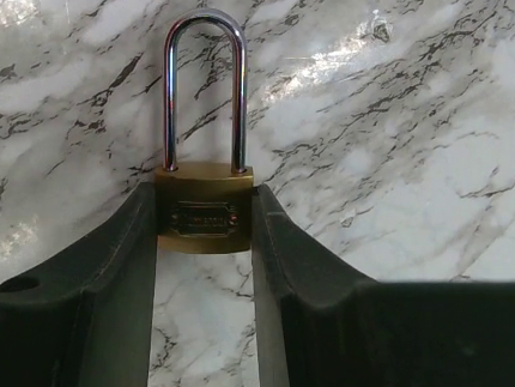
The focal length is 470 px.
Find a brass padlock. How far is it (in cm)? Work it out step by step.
Pixel: (203, 195)
Opposite edges: (164, 131), (244, 131)
Apparent span = 244 − 164 = 80 px
Actual span ≈ 2.4 cm
Depth = focal length × actual span ÷ apparent span = 470 × 2.4 ÷ 80 = 14.1 cm
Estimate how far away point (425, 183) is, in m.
0.181
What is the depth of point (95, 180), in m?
0.147
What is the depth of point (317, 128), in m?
0.162
